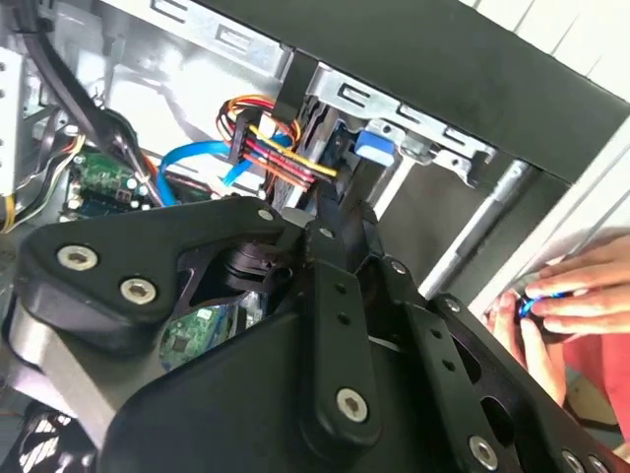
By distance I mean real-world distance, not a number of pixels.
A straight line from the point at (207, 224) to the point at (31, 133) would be 8.0 inches long.
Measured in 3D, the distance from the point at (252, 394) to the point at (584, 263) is 16.8 inches.
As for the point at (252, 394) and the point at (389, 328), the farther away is the point at (389, 328).
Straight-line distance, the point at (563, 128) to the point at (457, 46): 2.2 inches.
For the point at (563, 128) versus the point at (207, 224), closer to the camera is the point at (207, 224).
